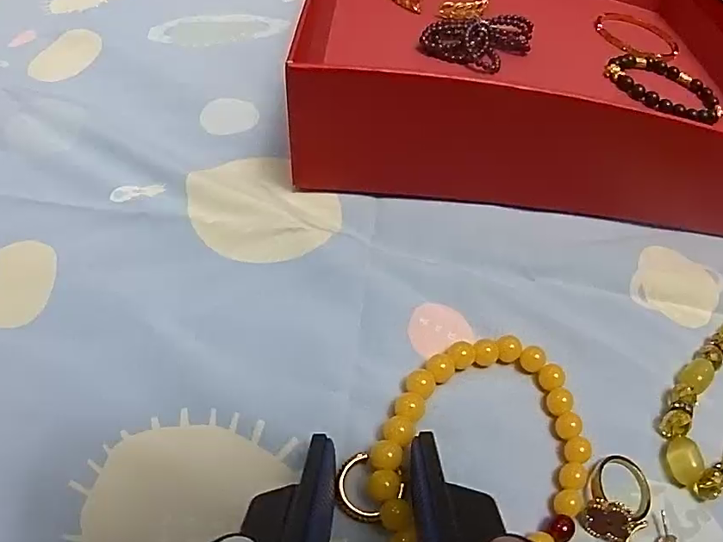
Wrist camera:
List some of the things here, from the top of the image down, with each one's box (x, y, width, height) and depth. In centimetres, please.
1. black bead bracelet: [419, 15, 114, 59], 22.8 cm
2. black bead bracelet: [604, 54, 119, 70], 22.5 cm

